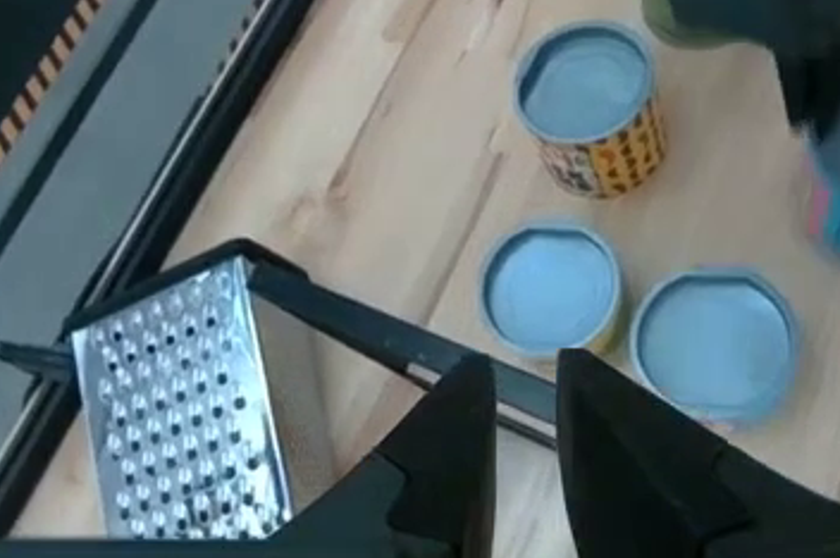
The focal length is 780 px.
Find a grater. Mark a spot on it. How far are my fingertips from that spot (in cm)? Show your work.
Where the fingertips would meet: pixel (520, 386), depth ~ 11.0 cm
Grater: pixel (194, 361), depth ~ 40.7 cm
Ahead = object depth - fingertip depth = 40.7 - 11.0 = 29.7 cm
Right of the fingertips ~ -14.4 cm
Down from the fingertips ~ 3.9 cm
Straight-line distance = sqrt(ahead**2 + right**2 + down**2) = sqrt(29.7**2 + (-14.4)**2 + 3.9**2) = 33.2 cm
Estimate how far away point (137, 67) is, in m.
1.981
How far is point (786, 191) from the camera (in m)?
0.357
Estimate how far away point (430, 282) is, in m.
0.453
